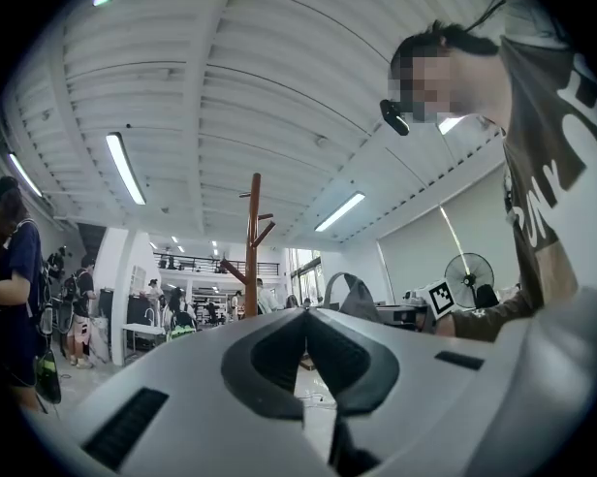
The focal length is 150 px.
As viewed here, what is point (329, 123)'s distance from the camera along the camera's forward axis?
4.305 feet

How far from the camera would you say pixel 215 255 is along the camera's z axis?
5.050 meters

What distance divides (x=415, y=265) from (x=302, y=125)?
3.367 meters

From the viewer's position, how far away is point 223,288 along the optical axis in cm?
501.3

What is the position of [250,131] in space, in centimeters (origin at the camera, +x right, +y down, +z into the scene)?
(-51.9, -114.5, 132.3)

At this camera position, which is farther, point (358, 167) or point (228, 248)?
point (228, 248)

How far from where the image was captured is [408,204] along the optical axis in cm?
270.1

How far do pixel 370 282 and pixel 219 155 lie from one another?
4.112 m

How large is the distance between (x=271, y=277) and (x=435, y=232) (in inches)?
203.17

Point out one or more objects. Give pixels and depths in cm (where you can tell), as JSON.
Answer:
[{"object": "cap", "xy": [359, 297]}, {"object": "stand", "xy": [251, 244], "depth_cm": 42.3}]

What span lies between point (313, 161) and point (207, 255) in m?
5.144

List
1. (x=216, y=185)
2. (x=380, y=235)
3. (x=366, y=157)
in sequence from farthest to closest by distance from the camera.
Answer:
1. (x=380, y=235)
2. (x=216, y=185)
3. (x=366, y=157)

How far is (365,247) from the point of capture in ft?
12.213

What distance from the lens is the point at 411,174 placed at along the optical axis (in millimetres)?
2010

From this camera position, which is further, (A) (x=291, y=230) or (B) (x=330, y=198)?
(A) (x=291, y=230)

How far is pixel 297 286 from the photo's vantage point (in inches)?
206.13

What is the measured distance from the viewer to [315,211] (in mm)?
2719

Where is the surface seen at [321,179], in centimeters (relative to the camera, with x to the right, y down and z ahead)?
(34.0, -88.5, 209.4)
